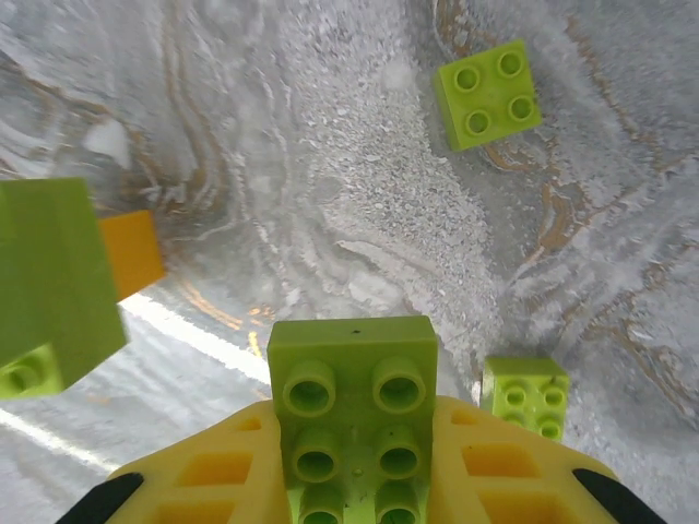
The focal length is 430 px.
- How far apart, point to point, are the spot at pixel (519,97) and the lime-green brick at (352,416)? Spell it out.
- Thirteen centimetres
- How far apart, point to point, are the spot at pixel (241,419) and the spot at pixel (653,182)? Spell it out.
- Nineteen centimetres
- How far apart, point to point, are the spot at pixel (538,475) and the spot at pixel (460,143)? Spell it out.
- Thirteen centimetres
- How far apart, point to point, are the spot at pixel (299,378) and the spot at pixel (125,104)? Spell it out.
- Sixteen centimetres
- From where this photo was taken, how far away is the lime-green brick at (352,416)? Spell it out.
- Eight centimetres
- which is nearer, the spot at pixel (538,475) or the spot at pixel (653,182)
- The spot at pixel (538,475)
